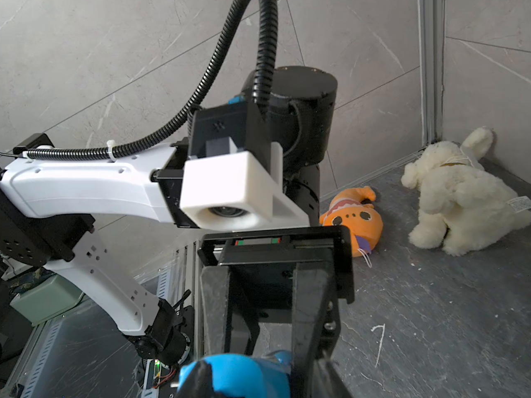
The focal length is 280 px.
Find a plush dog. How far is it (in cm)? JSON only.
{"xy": [468, 205], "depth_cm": 45.0}
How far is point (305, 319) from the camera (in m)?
0.143
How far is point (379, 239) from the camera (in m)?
0.589
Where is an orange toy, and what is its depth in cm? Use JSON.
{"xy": [350, 213], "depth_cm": 54.5}
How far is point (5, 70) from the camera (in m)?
0.538
